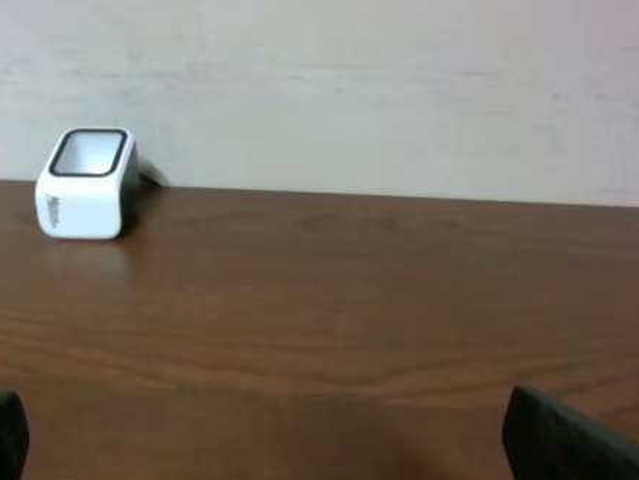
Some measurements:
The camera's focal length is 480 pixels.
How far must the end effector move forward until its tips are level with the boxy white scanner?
38.6 cm
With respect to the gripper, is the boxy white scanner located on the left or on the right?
left
